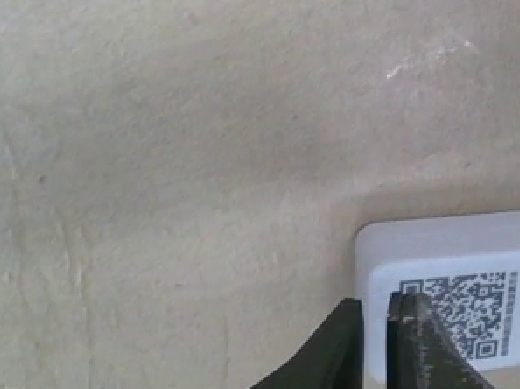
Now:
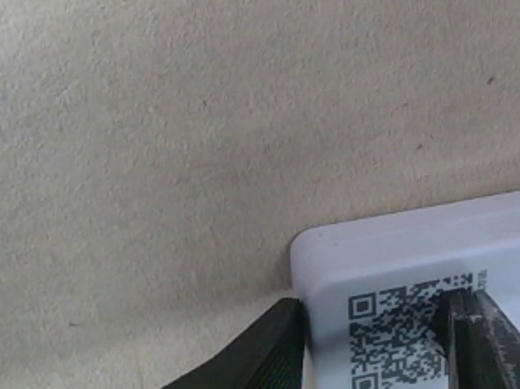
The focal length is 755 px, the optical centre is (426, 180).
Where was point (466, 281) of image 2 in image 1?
[500, 278]
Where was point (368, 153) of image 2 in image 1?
[425, 166]
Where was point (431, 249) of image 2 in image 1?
[469, 250]
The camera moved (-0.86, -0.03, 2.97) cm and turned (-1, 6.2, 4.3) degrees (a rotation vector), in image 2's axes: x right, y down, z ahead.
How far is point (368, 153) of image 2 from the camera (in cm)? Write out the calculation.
Match in image 1: (425, 166)
Lens distortion: small
Corrected for the turn = (425, 166) rotated by (1, -6.2, -4.3) degrees = (341, 156)
Shift in x = 341 − 368 = -27 px
Pixels from centre = 341 − 426 = -85 px
Depth = (focal length × move right − pixels from centre × move ahead) / shift = (755 × (-0.86) − (-85) × 2.97) / (-27) = (-649.3 − (-252.45)) / (-27) = -396.85 / (-27) = 14.7 cm
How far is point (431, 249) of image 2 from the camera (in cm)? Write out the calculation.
Match in image 1: (469, 250)
Lens distortion: small
Corrected for the turn = (469, 250) rotated by (1, -6.2, -4.3) degrees = (392, 236)
Shift in x = 392 − 431 = -39 px
Pixels from centre = 392 − 426 = -34 px
Depth = (focal length × move right − pixels from centre × move ahead) / shift = (755 × (-0.86) − (-34) × 2.97) / (-39) = (-649.3 − (-100.98)) / (-39) = -548.32 / (-39) = 14.1 cm
